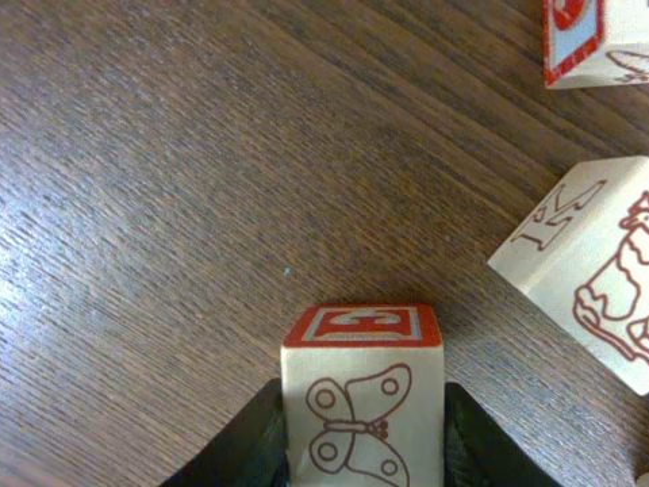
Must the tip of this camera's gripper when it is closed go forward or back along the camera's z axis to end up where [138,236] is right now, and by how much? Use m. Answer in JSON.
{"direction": "forward", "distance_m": 0.021}

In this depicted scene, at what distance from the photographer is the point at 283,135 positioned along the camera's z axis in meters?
0.107

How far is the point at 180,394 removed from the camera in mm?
119

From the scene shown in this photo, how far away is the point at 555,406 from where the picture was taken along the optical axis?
0.103 meters

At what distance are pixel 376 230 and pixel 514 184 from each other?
0.112 feet

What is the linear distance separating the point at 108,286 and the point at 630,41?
0.126 metres

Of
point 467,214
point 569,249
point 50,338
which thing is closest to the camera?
point 569,249

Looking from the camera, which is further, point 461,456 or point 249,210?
point 249,210

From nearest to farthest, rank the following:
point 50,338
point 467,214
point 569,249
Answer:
point 569,249
point 467,214
point 50,338

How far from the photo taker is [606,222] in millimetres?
70

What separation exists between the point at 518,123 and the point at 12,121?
12.5 cm

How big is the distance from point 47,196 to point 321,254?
72 mm

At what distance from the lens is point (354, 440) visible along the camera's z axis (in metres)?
0.081

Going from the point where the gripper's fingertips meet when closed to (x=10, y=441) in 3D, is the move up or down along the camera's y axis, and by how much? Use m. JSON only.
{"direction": "down", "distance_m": 0.021}

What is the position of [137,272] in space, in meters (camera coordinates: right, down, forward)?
(-0.048, 0.007, 0.117)

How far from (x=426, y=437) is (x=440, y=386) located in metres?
0.010

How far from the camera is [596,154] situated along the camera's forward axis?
0.095 meters

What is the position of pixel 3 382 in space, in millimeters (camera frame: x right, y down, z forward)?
(-87, 38, 127)

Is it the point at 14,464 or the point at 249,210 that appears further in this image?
the point at 14,464

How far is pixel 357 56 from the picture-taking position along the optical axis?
0.333ft

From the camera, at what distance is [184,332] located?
11.7 centimetres

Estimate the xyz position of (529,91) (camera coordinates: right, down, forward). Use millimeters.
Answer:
(47, -35, 96)

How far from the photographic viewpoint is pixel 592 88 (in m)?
0.094

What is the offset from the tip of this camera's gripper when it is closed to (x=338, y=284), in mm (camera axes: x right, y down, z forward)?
(-4, -24, 14)

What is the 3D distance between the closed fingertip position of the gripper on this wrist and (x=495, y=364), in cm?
3.6
